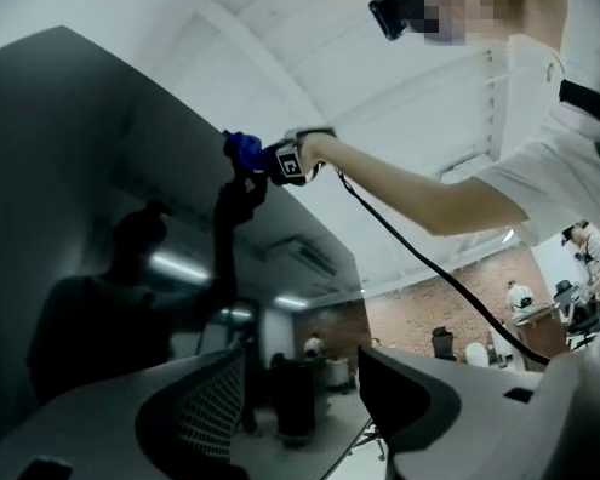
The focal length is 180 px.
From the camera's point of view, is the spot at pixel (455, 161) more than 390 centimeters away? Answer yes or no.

No

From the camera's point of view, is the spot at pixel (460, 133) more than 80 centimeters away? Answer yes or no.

Yes

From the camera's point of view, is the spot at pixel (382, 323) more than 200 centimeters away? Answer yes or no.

Yes

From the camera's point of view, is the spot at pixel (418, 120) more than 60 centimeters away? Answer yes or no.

Yes

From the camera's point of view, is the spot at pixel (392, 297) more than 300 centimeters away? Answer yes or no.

Yes

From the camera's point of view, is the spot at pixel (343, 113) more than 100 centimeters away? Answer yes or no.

Yes

